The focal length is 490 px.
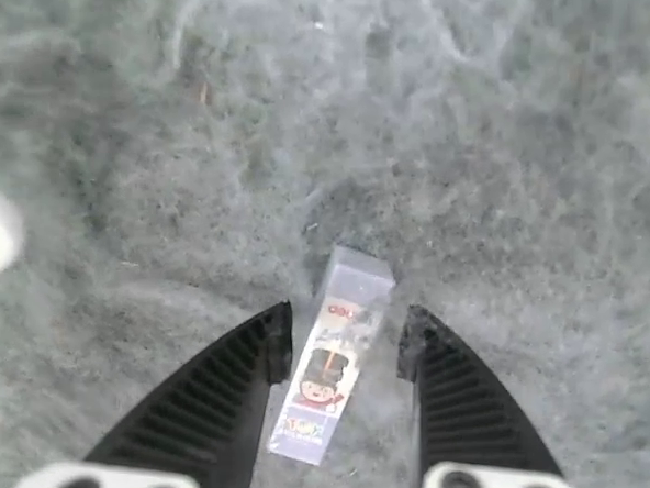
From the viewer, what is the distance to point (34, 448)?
0.164 meters

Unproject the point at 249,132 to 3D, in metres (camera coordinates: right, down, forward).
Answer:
(-0.019, -0.029, 0.127)

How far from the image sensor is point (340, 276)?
0.126 metres

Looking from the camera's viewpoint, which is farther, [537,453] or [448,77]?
[448,77]

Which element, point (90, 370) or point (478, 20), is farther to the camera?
point (90, 370)

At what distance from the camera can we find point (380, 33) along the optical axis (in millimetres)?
117

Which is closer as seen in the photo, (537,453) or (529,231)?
(537,453)

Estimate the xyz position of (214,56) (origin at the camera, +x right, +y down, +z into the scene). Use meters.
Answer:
(-0.027, -0.046, 0.122)

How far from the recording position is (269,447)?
0.152 meters

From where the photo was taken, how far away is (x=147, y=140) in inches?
5.14

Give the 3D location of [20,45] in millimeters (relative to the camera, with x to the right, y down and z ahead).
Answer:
(-77, -50, 127)

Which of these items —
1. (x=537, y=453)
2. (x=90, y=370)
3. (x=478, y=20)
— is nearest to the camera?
(x=537, y=453)

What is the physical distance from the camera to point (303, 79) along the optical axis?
122 mm

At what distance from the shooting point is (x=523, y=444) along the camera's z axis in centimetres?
8.5

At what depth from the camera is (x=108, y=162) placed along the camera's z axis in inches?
5.27

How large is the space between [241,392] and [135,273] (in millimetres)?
58

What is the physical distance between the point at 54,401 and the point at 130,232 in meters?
0.064

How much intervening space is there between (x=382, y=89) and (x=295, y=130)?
2.4cm

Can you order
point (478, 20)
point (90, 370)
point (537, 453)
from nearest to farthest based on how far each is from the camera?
1. point (537, 453)
2. point (478, 20)
3. point (90, 370)

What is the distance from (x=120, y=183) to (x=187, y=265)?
28 millimetres

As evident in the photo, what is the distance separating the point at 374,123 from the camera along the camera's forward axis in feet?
0.405

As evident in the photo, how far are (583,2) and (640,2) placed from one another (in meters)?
0.013

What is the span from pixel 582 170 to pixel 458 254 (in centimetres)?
3.6
